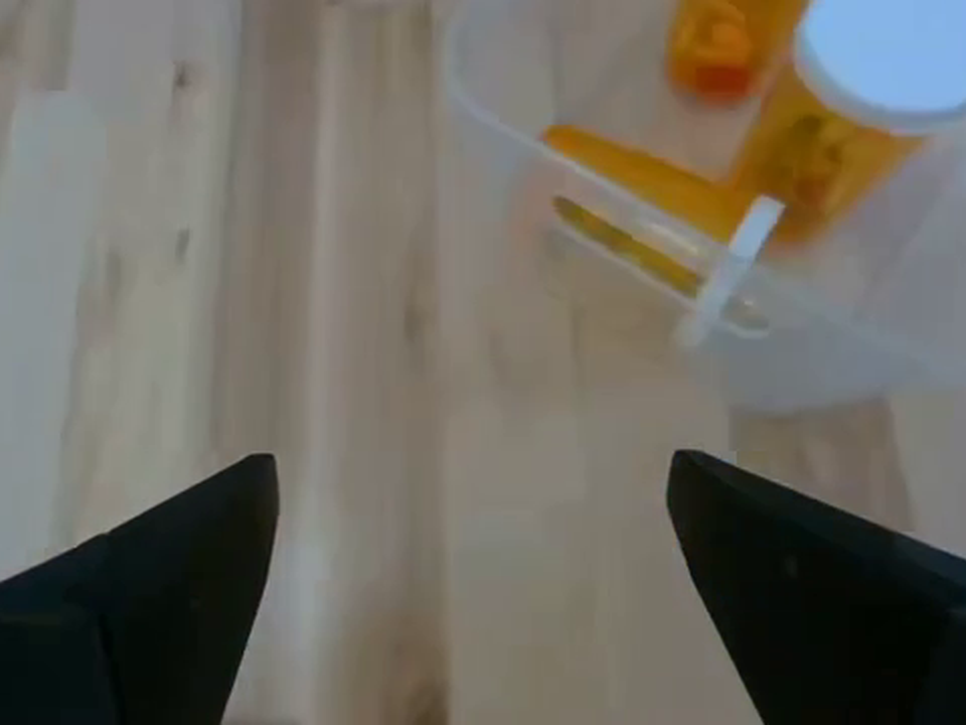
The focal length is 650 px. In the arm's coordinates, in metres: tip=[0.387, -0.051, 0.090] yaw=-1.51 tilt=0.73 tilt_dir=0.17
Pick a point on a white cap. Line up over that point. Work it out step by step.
White cap: pixel (904, 61)
Spot straight below the gripper: (485, 548)
Error right in the image ≈ 0.101 m
Error up in the image ≈ 0.097 m
Image right, in the arm's axes = (cos(yaw), sin(yaw)) = (cos(-1.51), sin(-1.51)) = (0.061, -0.998)
Image up, in the arm's axes = (-sin(yaw), cos(yaw)) = (0.998, 0.061)
Move = error right · image right + error up · image up = 0.101 · (0.061, -0.998) + 0.097 · (0.998, 0.061) = (0.103, -0.095) m
Target = tip + move = (0.387, -0.051) + (0.103, -0.095) = (0.490, -0.146) m
Length of the move = √(0.103² + (-0.095)²) = 0.140 m
Already lined up (within 0.02 m)? 0.140 ≥ 0.02, so no
